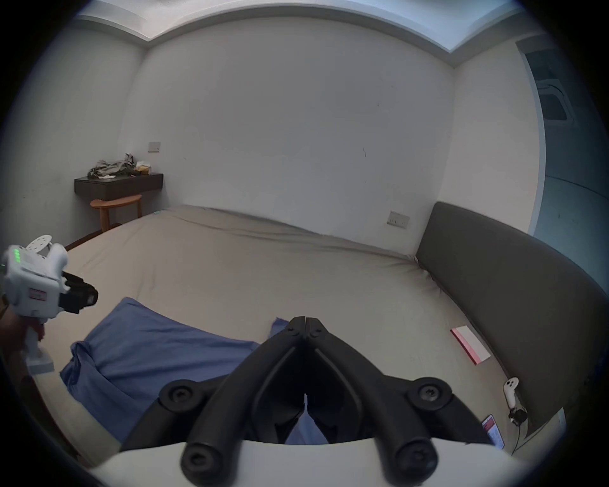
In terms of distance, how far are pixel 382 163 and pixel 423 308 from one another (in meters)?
0.96

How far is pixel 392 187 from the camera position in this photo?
1.15 meters

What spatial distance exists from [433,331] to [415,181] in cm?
103.9

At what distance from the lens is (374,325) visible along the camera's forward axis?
1.760ft

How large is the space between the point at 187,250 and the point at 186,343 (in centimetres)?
48.0

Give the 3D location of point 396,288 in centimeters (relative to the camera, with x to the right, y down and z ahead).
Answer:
(44.8, 21.8, 79.1)

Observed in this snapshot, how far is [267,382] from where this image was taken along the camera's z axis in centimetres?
5.6

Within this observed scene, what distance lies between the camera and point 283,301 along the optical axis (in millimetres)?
565

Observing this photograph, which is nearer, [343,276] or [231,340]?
[231,340]

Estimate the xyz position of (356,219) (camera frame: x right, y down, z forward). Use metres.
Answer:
(0.381, -0.176, 1.260)

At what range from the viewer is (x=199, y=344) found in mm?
334

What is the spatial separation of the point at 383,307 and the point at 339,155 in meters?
0.97

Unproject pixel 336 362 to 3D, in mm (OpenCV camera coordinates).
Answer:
(14, 51, 67)

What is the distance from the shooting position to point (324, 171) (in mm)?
1158

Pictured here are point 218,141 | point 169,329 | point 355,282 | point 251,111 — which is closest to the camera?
point 169,329

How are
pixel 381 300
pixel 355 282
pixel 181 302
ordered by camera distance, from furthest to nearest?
pixel 355 282 → pixel 381 300 → pixel 181 302

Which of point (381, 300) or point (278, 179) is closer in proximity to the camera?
point (381, 300)

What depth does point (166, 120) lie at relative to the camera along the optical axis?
1.03 meters

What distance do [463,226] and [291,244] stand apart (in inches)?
40.90

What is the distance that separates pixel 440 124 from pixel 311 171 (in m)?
1.11

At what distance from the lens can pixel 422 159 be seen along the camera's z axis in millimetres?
1049

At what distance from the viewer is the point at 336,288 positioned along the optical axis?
2.303 ft

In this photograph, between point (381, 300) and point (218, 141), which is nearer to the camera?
point (381, 300)
